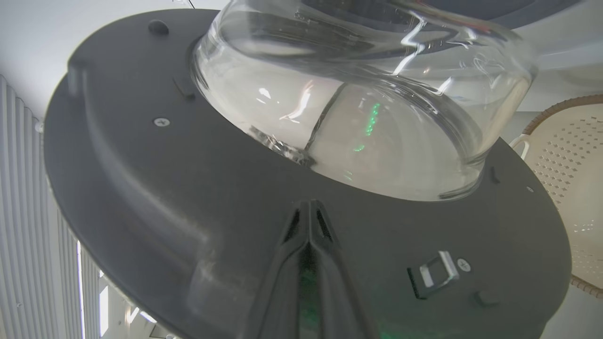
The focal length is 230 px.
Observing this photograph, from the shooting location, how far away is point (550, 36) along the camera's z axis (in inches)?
9.67

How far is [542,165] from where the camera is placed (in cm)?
35.1

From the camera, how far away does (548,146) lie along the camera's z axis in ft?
1.12

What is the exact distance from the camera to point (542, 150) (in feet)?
1.14

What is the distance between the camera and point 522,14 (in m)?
0.24

